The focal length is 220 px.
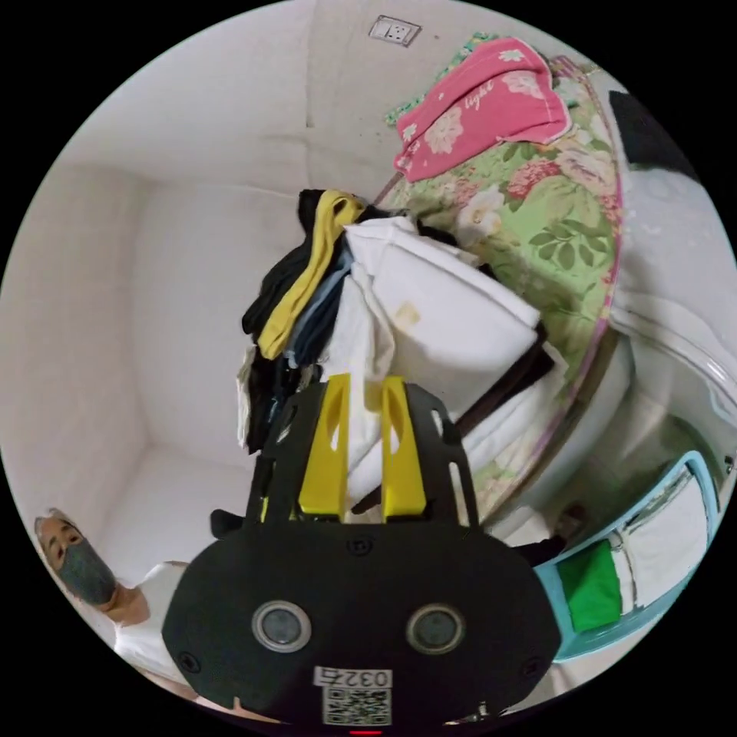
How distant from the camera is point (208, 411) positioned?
1515 mm

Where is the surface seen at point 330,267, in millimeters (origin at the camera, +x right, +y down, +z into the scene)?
(-53, -143, 265)

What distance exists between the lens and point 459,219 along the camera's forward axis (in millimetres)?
265

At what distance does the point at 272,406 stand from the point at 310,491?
0.550 metres

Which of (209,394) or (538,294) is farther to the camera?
(209,394)

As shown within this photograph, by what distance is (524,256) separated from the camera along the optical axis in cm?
17.1

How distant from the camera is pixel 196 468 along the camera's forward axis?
1.637 meters

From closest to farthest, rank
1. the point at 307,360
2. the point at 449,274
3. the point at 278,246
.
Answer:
the point at 449,274 → the point at 307,360 → the point at 278,246

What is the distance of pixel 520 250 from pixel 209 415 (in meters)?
2.102

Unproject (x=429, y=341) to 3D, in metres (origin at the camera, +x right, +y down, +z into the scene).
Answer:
(0.039, -0.022, 0.138)

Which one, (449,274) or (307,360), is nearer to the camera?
(449,274)

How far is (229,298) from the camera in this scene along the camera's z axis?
1230 millimetres

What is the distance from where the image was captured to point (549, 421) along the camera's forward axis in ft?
0.526

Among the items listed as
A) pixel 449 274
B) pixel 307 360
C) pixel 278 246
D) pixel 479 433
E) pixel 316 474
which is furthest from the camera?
pixel 278 246

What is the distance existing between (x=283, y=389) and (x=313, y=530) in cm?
53.6

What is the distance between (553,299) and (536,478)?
20.6 cm

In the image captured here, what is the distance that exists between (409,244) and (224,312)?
1549 mm

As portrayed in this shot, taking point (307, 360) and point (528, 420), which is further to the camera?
point (307, 360)

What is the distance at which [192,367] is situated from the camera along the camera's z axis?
4.387ft

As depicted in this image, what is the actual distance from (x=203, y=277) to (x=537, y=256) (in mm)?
1699

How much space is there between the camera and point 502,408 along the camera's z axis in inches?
6.63

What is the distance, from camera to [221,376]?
143.0 centimetres

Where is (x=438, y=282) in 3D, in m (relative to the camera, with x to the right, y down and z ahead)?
(0.045, -0.060, 0.129)
